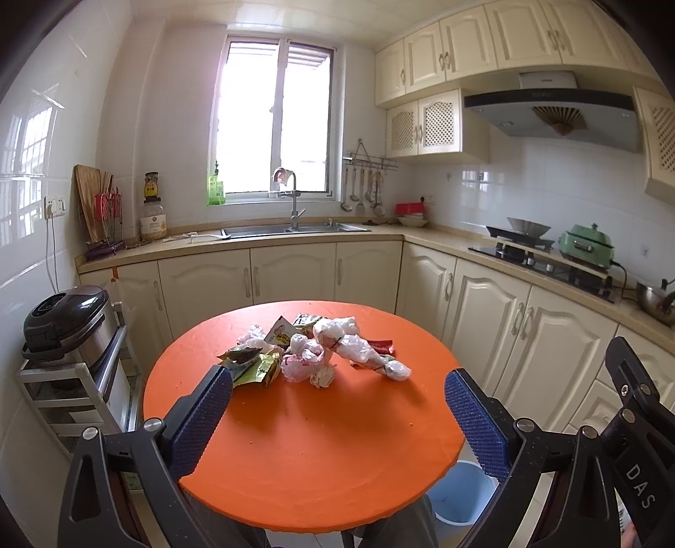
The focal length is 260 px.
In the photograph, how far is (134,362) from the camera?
950 millimetres

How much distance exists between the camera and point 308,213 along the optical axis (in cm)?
189.7

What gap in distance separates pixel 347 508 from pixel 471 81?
1.842 m

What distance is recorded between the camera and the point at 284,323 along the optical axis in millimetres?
542

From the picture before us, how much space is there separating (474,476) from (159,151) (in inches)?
93.76

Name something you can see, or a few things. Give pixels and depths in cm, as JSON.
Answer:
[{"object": "round orange bench", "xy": [304, 455], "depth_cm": 30.4}]

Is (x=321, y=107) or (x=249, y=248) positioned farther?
(x=321, y=107)

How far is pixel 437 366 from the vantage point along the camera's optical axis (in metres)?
0.473

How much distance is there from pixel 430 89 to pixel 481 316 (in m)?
1.474

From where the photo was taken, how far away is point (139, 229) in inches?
53.26

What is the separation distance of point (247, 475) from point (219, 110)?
82.01 inches

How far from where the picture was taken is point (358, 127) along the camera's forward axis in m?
1.853

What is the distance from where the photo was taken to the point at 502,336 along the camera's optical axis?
3.514 ft

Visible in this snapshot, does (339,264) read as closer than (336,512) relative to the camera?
No

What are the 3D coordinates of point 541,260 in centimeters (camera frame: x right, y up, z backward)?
(92.4, 15.6, -100.0)

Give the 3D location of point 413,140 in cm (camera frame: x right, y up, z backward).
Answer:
(53.4, 113.7, -172.8)

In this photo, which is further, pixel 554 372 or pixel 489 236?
pixel 489 236

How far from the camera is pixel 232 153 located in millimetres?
1639
